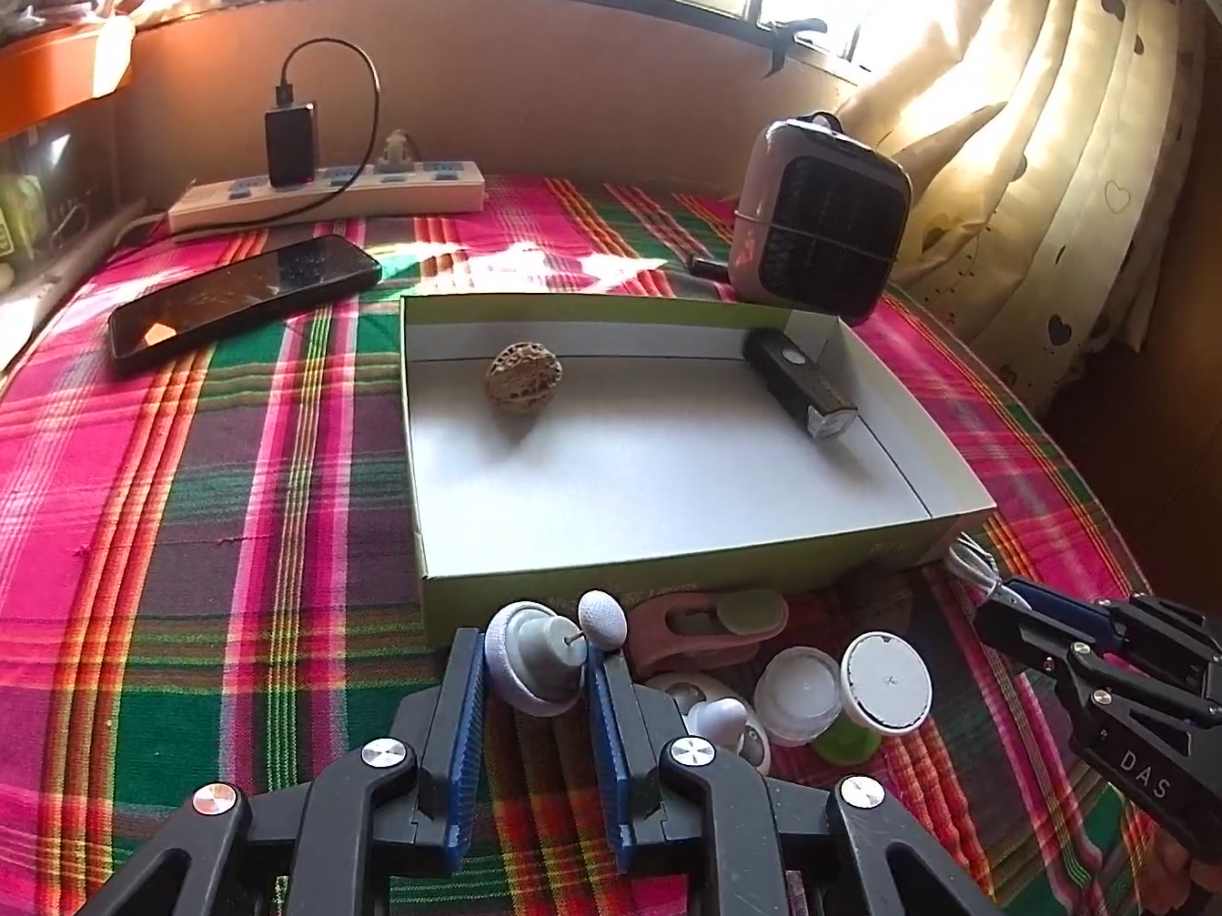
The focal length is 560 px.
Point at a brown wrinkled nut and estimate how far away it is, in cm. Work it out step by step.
Pixel: (520, 382)
Edge pixels: (505, 411), (539, 344)
Size in the image = √((539 - 505)² + (411 - 344)²) = 75 px
Physical size ≈ 3.0 cm
Depth = focal length · physical size / size in the image = 560 · 3.0 / 75 = 22.4 cm
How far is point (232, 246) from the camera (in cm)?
33.3
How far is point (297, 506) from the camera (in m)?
0.188
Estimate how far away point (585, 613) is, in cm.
10.8
